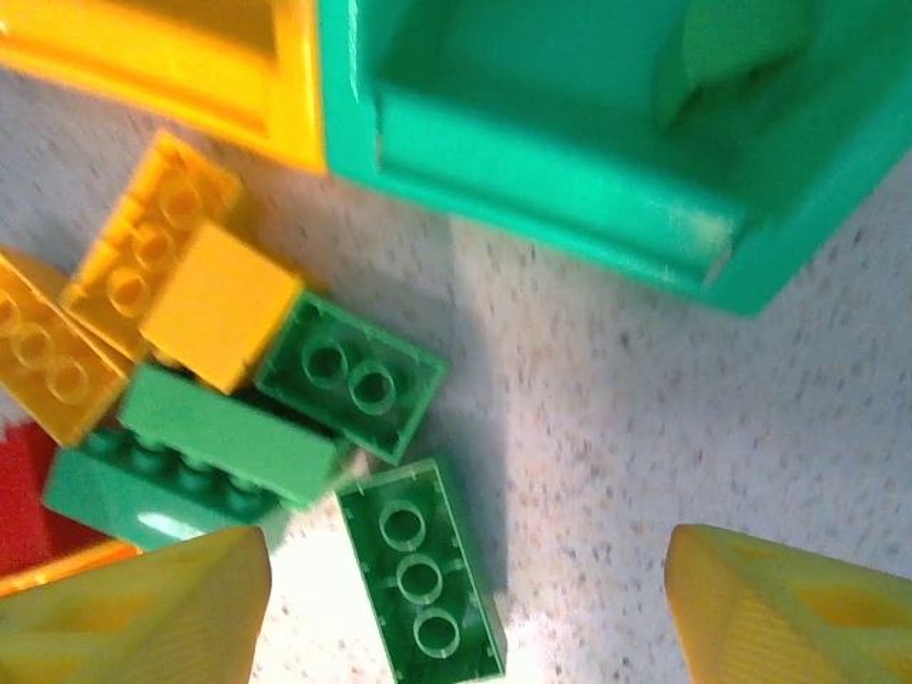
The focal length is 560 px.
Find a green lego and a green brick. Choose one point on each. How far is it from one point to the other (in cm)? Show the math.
Green lego: at (282, 455), depth ≈ 15.4 cm
Green brick: at (425, 580), depth ≈ 16.2 cm
Difference across the image ≈ 5.4 cm
Depth difference = 16.2 - 15.4 = 0.8 cm
Total distance = √(difference across the image² + depth difference²) = √(5.4² + 0.8²) = 5.5 cm
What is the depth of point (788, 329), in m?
0.167
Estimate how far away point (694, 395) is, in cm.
17.1
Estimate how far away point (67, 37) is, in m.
0.153
